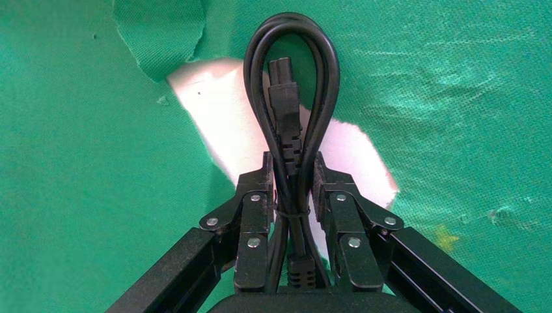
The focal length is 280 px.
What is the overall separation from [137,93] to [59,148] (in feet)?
0.33

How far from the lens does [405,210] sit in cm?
16.0

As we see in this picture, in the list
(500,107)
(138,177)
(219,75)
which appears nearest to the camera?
(500,107)

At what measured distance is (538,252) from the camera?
0.469ft

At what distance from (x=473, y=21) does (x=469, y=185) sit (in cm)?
8.0

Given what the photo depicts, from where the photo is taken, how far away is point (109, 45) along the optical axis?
19.4cm

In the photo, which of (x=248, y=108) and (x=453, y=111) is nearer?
(x=453, y=111)

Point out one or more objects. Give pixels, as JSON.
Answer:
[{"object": "power cord", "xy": [291, 72]}]

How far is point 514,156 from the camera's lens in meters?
0.14

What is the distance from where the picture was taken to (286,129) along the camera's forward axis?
0.15 m

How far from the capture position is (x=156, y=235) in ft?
0.76

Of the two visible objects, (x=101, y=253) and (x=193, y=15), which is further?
(x=101, y=253)

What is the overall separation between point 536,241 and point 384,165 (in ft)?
0.27

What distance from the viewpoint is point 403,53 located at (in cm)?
14.2

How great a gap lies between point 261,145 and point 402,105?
0.09 metres

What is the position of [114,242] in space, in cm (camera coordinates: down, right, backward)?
(7.3, -14.5, -25.1)

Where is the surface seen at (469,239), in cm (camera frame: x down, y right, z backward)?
(4.3, 10.4, -15.1)

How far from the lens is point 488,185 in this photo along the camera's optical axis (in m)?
0.14
